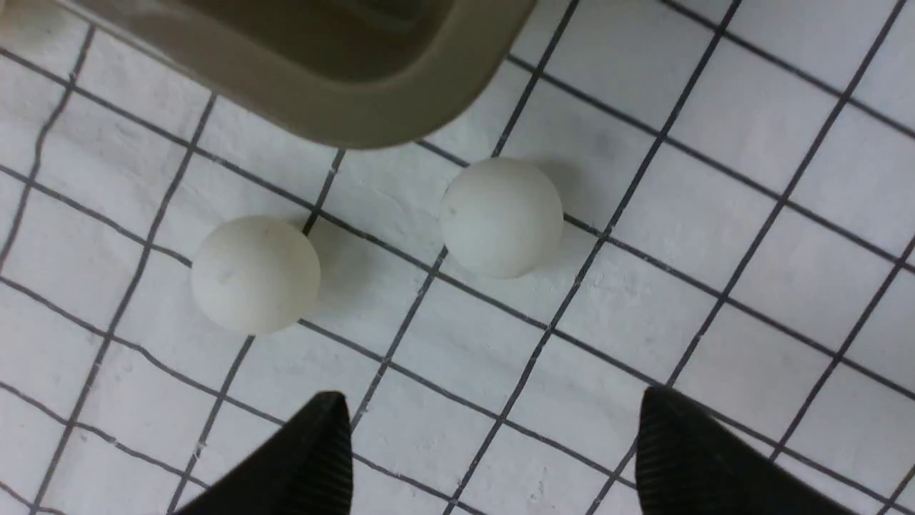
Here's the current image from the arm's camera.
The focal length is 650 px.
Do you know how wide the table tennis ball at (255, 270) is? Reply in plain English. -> The span of the table tennis ball at (255, 270) from edge to edge is 4.0 cm.
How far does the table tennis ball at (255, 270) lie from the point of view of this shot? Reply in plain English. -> In camera coordinates, the table tennis ball at (255, 270) has a depth of 20.4 cm.
